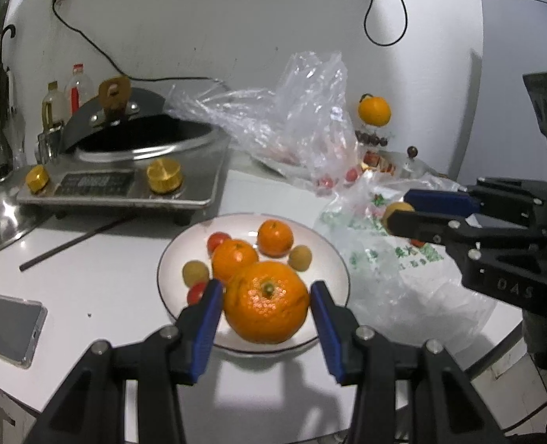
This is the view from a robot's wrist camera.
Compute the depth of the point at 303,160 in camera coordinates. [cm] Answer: Roughly 43.6 cm.
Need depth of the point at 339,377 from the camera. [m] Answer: Depth: 0.065 m.
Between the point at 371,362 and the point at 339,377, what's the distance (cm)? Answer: That's roughly 1.2 cm.
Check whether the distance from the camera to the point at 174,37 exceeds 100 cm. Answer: No.
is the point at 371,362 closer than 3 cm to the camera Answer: No.
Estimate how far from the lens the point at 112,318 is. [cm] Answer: 17.1 cm from the camera.
